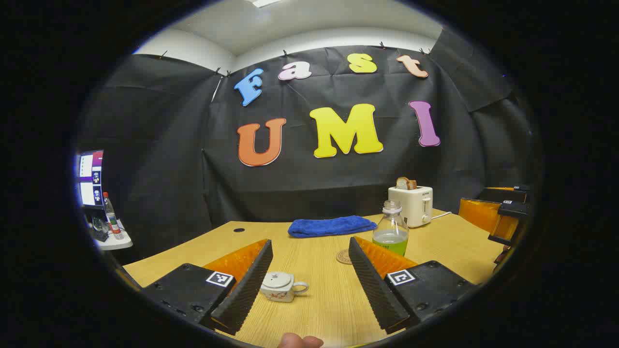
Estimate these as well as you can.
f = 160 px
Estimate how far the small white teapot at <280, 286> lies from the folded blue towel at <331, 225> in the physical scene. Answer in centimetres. 41.5 cm
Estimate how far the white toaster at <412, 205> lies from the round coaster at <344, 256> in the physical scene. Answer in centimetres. 30.9 cm
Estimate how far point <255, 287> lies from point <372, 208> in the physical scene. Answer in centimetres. 70.6 cm
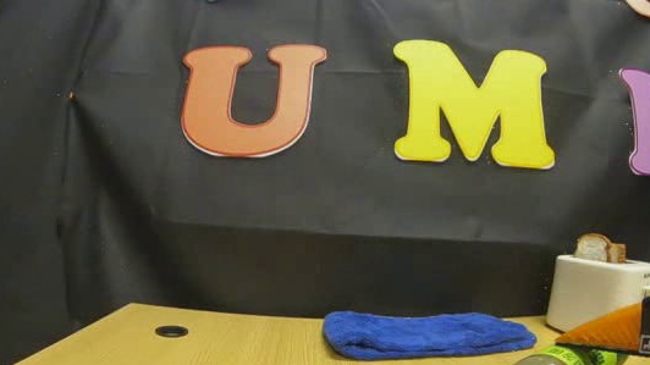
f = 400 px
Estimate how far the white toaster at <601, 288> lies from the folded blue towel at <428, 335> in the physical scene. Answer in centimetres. 31.4 cm
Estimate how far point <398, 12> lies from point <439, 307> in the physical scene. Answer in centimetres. 72.3 cm
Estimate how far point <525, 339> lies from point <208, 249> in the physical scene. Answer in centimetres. 59.8 cm
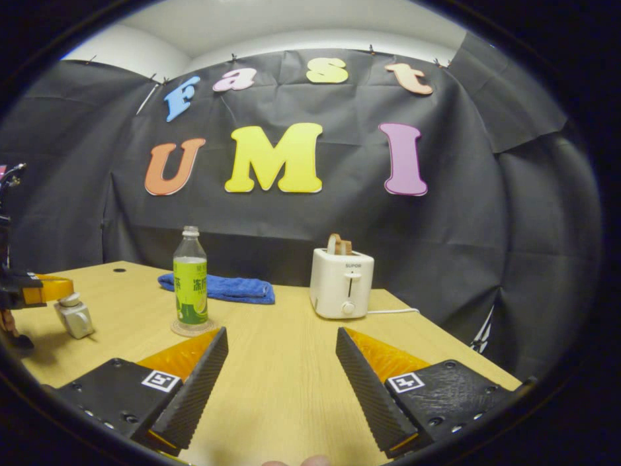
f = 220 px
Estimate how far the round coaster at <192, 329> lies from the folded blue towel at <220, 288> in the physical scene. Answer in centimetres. 24.3 cm
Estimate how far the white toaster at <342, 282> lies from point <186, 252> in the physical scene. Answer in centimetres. 32.3 cm
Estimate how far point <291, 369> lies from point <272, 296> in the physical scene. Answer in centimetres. 32.7 cm
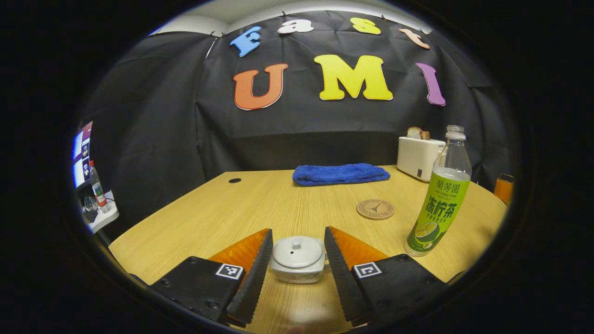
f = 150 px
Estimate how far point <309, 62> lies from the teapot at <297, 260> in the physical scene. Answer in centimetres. 81.2 cm
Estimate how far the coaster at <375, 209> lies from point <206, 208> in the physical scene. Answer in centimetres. 42.1 cm
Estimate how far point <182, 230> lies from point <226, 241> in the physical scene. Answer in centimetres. 12.5 cm
